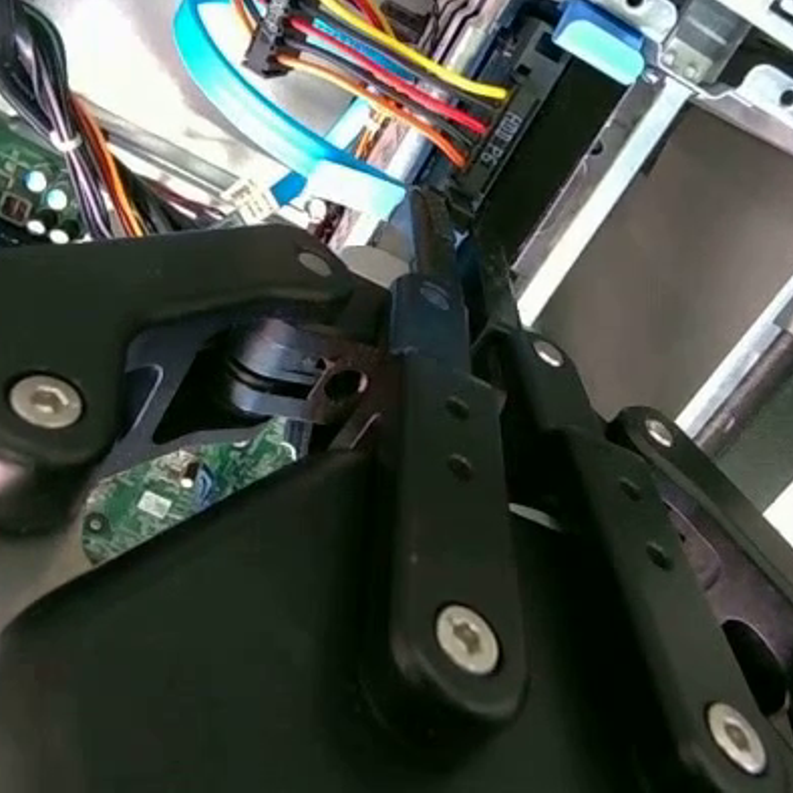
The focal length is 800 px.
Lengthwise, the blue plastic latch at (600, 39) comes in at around 0.7 inches.
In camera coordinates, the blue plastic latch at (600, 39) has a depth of 5.6 inches.
